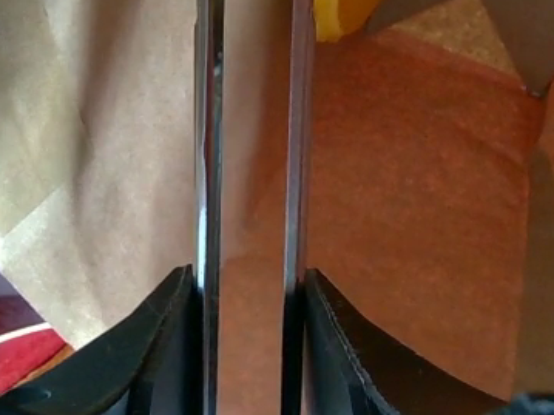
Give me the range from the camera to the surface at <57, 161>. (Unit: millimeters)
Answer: About 207 millimeters.
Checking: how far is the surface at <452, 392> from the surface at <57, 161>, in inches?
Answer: About 6.6 inches.
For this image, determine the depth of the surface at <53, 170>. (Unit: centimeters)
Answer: About 20.8 centimeters.
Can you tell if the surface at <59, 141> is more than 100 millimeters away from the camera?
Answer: Yep.
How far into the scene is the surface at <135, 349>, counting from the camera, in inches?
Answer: About 3.5 inches.
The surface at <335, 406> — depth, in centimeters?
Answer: About 8.2 centimeters.
